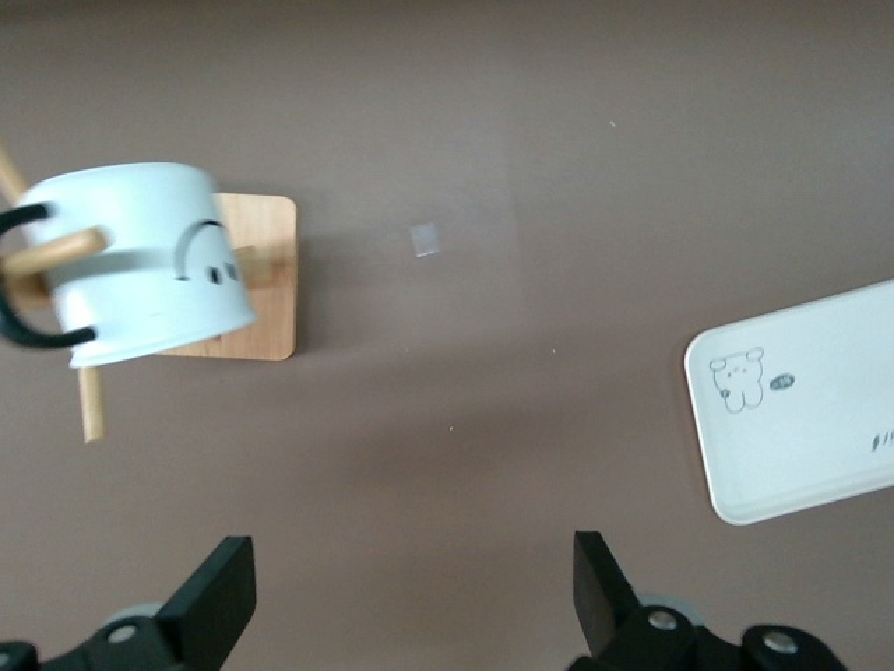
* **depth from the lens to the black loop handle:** 22.8 centimeters
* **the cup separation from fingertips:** 18.4 centimeters
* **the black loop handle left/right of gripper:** Left
